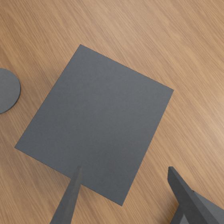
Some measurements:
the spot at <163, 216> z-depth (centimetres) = 26.6
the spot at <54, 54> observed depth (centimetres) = 31.9
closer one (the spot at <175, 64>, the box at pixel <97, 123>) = box at pixel <97, 123>
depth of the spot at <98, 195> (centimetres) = 26.8
